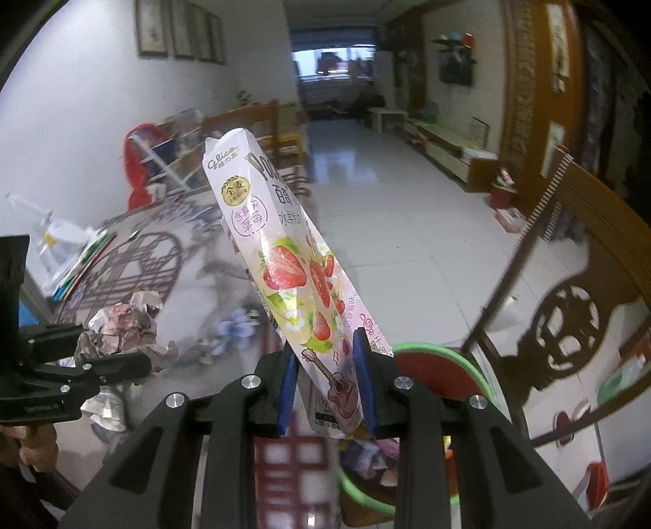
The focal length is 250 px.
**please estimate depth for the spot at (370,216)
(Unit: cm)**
186.4 cm.

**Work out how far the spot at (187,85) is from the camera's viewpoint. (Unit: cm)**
138.0 cm.

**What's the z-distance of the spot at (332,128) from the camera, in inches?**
170.8 in.

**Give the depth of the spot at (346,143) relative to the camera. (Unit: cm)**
345.8 cm.

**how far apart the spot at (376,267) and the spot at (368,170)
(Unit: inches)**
61.0 in.

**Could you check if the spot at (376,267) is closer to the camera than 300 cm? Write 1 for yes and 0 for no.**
1

